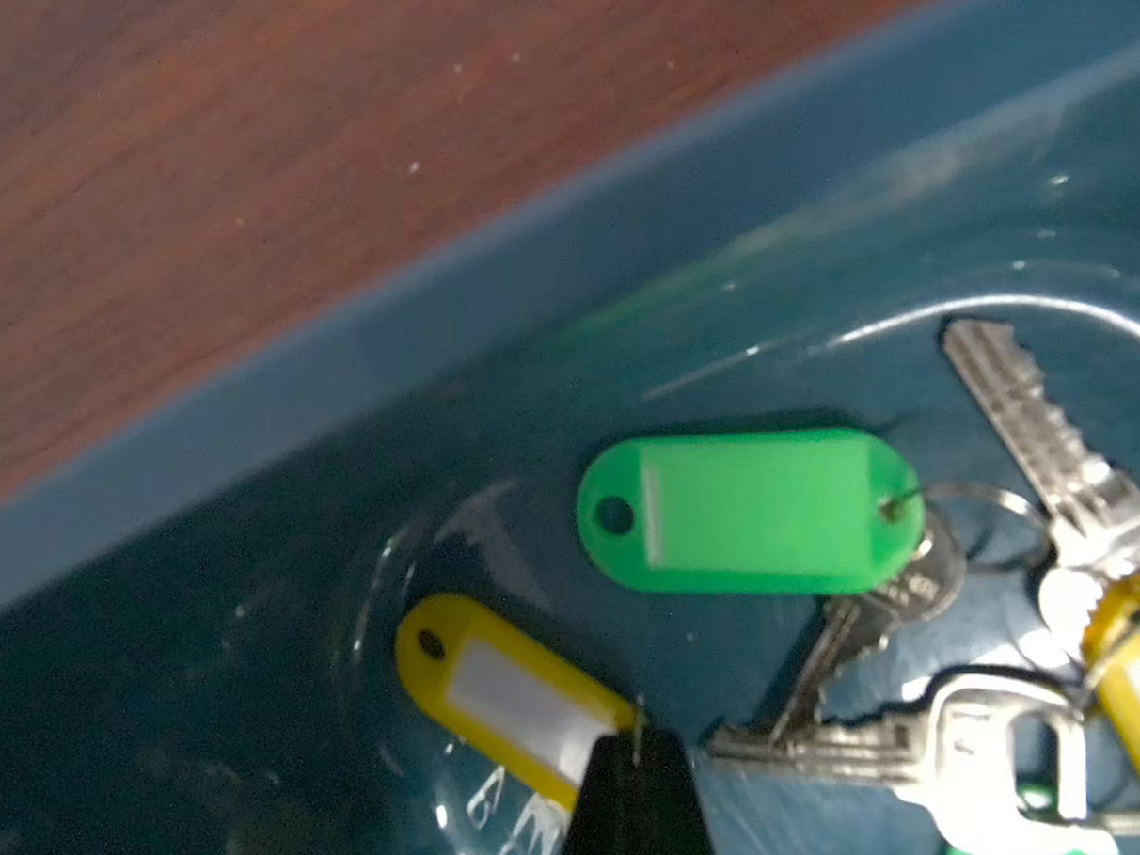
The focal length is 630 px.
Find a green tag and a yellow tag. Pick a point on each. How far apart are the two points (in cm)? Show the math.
Green tag: at (746, 509), depth ≈ 8.7 cm
Yellow tag: at (514, 697), depth ≈ 9.7 cm
Offset across the image ≈ 4.4 cm
Depth offset = 9.7 - 8.7 = 1.0 cm
Straight-line distance = sqrt(offset across the image^2 + depth offset^2) = sqrt(4.4^2 + 1.0^2) = 4.5 cm
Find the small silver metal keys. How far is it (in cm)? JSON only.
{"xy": [1051, 450], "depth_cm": 8.0}
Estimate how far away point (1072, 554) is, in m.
0.082
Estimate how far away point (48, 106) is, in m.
0.104
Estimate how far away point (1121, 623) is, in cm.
8.2
